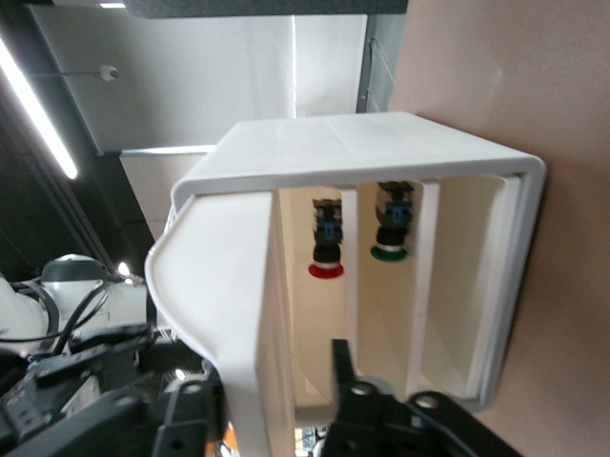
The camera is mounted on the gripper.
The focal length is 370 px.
- viewer distance to the green-capped button at pixel [390, 228] (millimeters): 371
- depth at pixel [203, 407] (millimeters): 106
- distance between the red-capped button at pixel [324, 250] and the green-capped button at pixel [390, 228] (millimeters): 69
